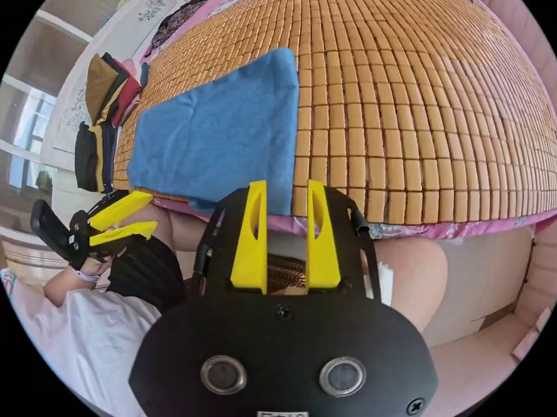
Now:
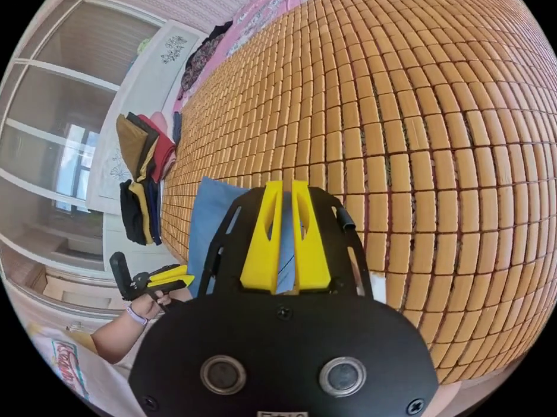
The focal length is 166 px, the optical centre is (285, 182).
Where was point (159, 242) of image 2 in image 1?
[109, 189]
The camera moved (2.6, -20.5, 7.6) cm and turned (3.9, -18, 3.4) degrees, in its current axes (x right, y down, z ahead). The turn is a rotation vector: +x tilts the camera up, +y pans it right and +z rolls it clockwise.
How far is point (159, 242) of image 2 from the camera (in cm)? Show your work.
Match in image 1: (109, 189)
Lens distortion: too large to triangulate
Depth by eye ≈ 77.0 cm
